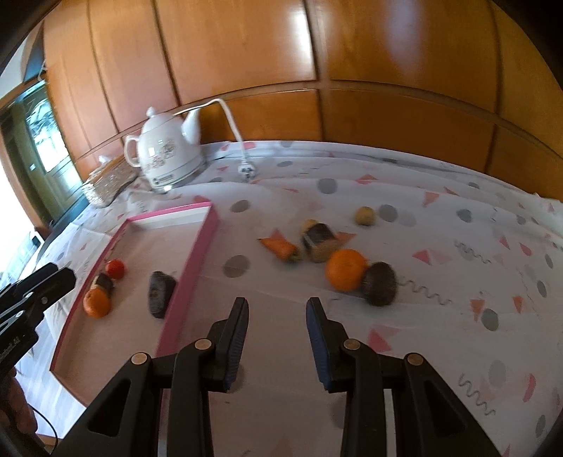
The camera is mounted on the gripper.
- What's the z-distance of the point at (317,135) from the camera in millimeters? Roughly is fine.
- 414 millimeters.
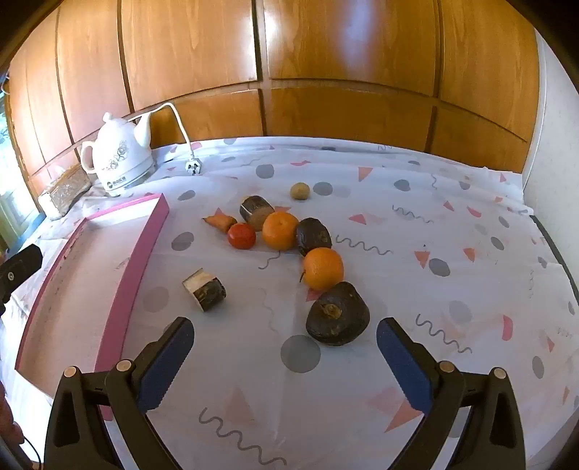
- What's the z-distance of the point at (418,195) from the camera in millimeters? Roughly is fine.
- 309 millimeters.
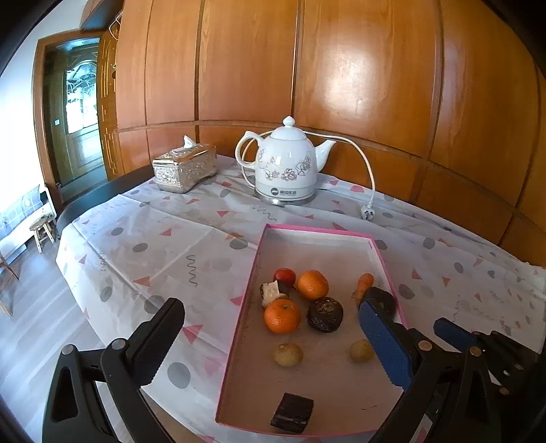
- What's the z-distance of the point at (169,261) from the camera in millimeters? Roughly is fine.
- 304 millimeters.
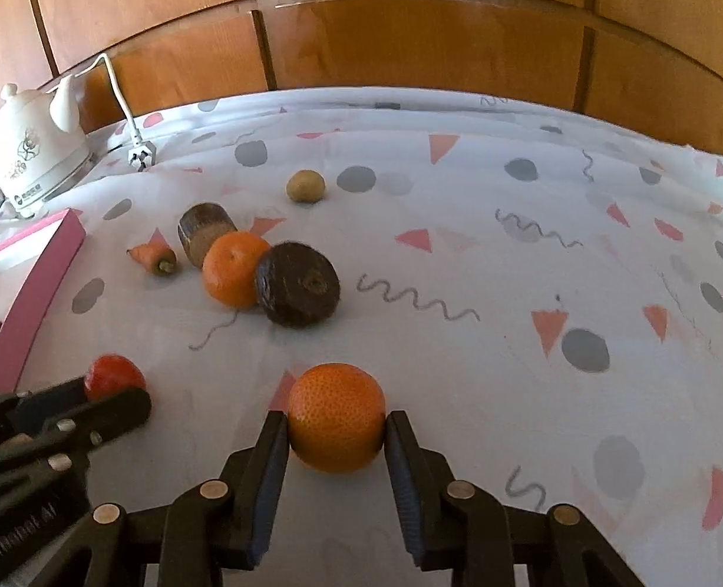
- What's the z-distance of the point at (583,78) from the camera in millimeters? Roughly is fine.
- 321 millimeters.
